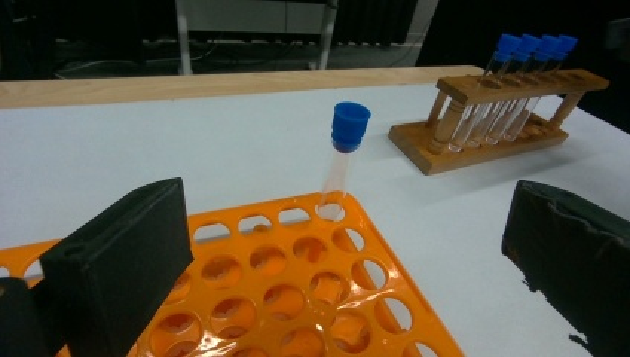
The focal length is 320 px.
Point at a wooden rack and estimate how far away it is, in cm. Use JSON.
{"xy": [421, 139], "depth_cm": 33.6}
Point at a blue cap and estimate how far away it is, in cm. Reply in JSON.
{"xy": [352, 115], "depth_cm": 14.3}
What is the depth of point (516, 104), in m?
0.33
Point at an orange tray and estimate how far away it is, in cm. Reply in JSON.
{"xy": [296, 286], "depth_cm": 15.0}
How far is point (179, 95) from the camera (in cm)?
38.7
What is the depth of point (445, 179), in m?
0.32
